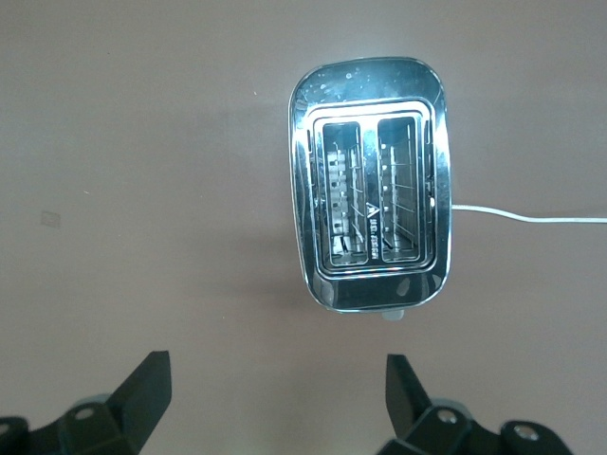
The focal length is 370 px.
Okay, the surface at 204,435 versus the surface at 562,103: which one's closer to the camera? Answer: The surface at 562,103
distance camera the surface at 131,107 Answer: ~52.7 centimeters
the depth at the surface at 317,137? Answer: ~35.2 centimeters
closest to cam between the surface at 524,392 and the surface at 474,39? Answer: The surface at 474,39
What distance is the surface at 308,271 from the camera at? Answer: ~37.2 centimeters
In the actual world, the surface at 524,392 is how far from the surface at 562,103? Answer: ~44.5 centimeters
